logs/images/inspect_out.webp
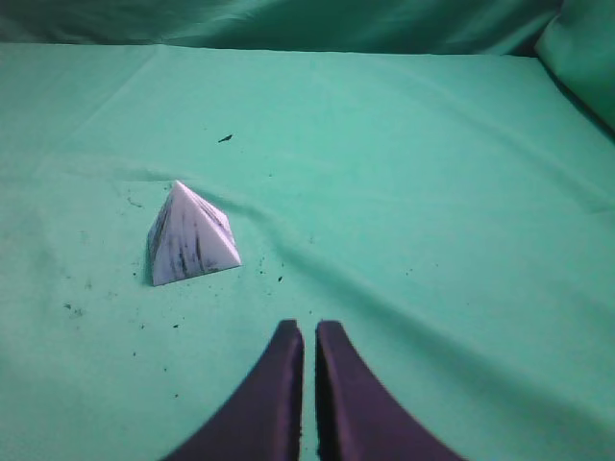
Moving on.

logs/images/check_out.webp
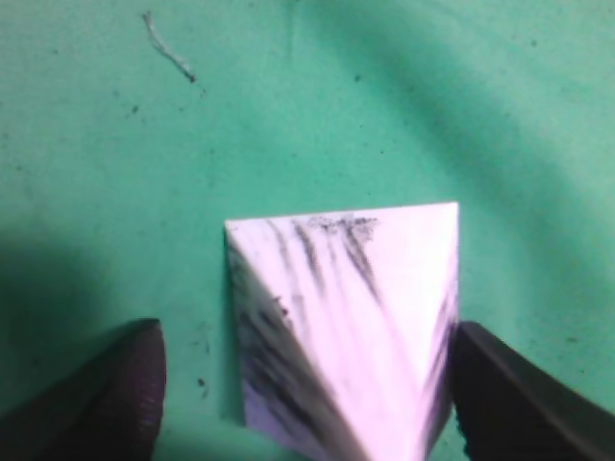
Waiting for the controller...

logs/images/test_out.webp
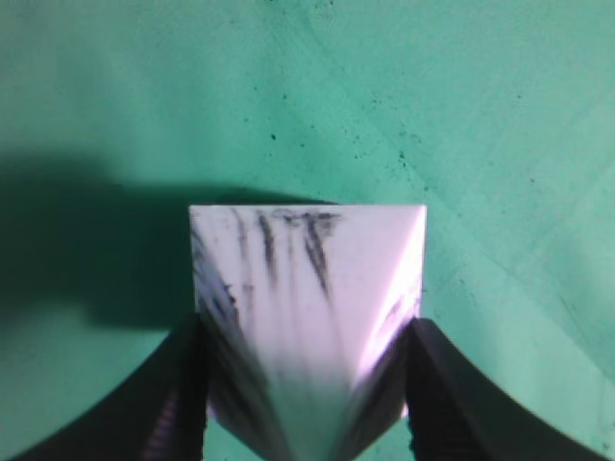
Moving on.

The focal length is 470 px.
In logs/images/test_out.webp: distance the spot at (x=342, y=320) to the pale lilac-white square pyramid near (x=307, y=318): 0.008 m
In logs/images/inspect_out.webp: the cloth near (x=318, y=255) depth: 0.320 m
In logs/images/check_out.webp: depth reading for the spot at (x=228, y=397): 0.119 m
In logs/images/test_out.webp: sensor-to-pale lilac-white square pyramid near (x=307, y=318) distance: 0.104 m
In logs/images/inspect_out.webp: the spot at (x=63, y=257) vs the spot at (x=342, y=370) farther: the spot at (x=63, y=257)
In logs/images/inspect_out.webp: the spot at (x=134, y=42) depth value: 0.570 m
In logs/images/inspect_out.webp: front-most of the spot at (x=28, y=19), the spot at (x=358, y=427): the spot at (x=358, y=427)
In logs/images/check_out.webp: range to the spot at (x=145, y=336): 0.102 m
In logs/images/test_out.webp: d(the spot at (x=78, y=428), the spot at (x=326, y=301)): 0.052 m
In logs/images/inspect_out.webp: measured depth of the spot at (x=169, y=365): 0.263 m
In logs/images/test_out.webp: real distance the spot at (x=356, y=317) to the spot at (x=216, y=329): 0.031 m
